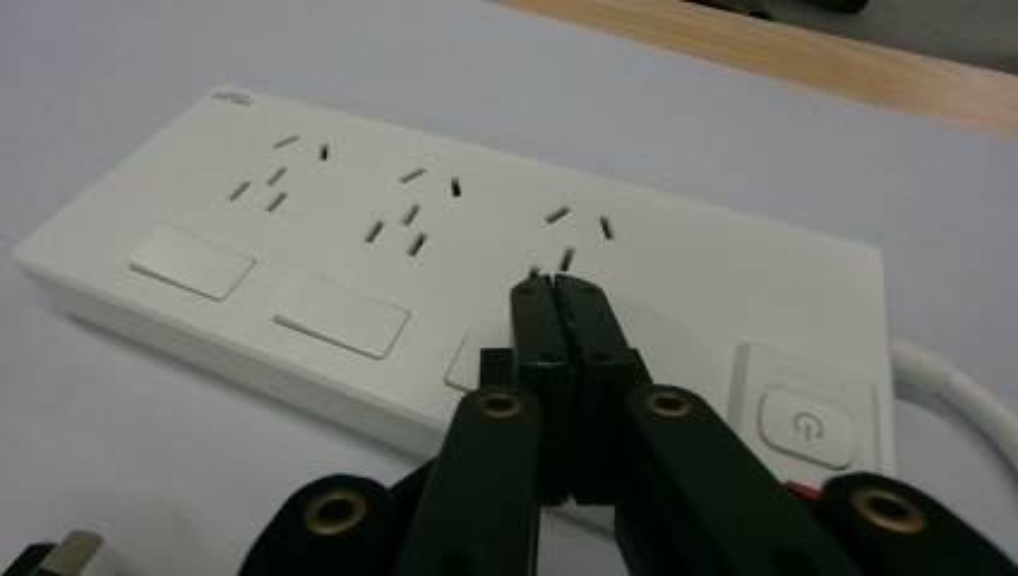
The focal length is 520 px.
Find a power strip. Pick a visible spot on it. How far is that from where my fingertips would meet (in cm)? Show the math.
Where the fingertips would meet: pixel (549, 318), depth ~ 11.2 cm
Power strip: pixel (306, 246), depth ~ 13.4 cm
Forward = object depth - fingertip depth = 13.4 - 11.2 = 2.2 cm
Right of the fingertips ~ -6.1 cm
Down from the fingertips ~ -1.7 cm
Total distance = sqrt(forward**2 + right**2 + down**2) = sqrt(2.2**2 + (-6.1)**2 + (-1.7)**2) = 6.7 cm
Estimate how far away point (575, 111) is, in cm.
21.1
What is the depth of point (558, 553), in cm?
11.0
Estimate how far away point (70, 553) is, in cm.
11.1
